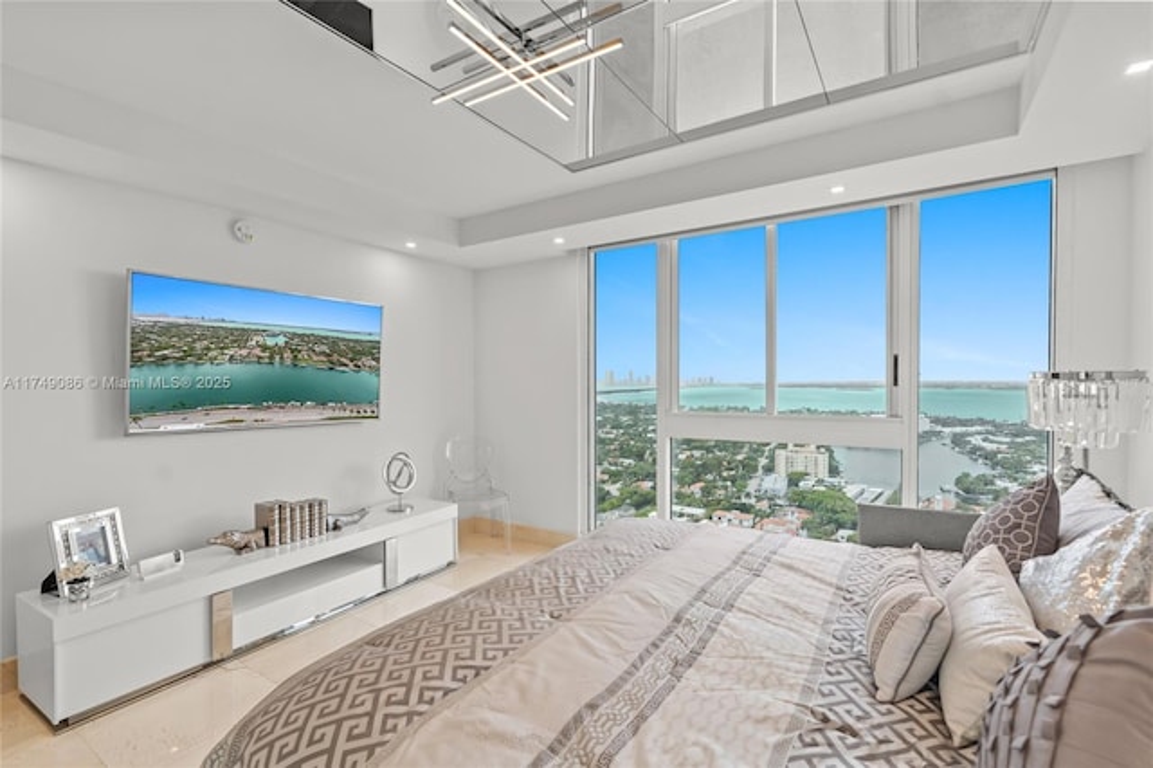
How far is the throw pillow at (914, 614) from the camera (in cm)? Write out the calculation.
Edge pixels: (914, 546), (914, 695)
Physical size ≈ 33.1 cm
Size in the image = 695 - 546 = 149 px
Focal length ≈ 530 px
Depth = focal length · physical size / size in the image = 530 · 33.1 / 149 = 117.7 cm
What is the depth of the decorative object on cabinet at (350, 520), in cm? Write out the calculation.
Edge pixels: (327, 521), (368, 514)
Physical size ≈ 26.5 cm
Size in the image = √((368 - 327)² + (521 - 514)²) = 42 px
Depth = focal length · physical size / size in the image = 530 · 26.5 / 42 = 334.4 cm
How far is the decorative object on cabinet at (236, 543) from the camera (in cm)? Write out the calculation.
Edge pixels: (208, 541), (264, 540)
Physical size ≈ 30.8 cm
Size in the image = √((264 - 208)² + (541 - 540)²) = 56 px
Depth = focal length · physical size / size in the image = 530 · 30.8 / 56 = 291.5 cm
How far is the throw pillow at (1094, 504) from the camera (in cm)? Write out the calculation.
Edge pixels: (1058, 544), (1131, 509)
Physical size ≈ 24.9 cm
Size in the image = √((1131 - 1058)² + (544 - 509)²) = 81 px
Depth = focal length · physical size / size in the image = 530 · 24.9 / 81 = 162.9 cm
